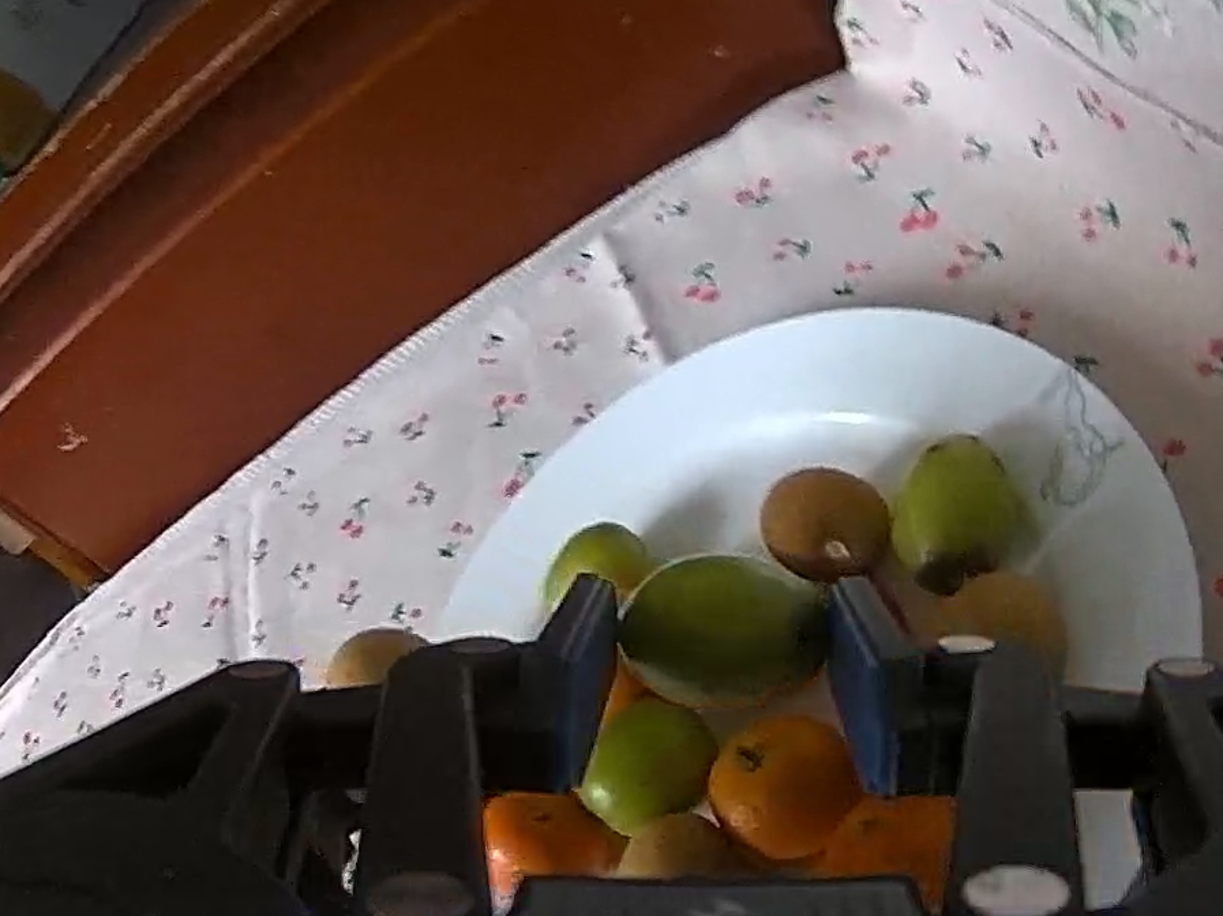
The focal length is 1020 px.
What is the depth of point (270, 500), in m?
0.390
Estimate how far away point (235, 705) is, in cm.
7.9
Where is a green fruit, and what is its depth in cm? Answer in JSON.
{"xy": [715, 629], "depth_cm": 13.6}
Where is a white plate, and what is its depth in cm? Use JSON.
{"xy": [866, 359], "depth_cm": 27.0}
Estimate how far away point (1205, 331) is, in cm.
23.4
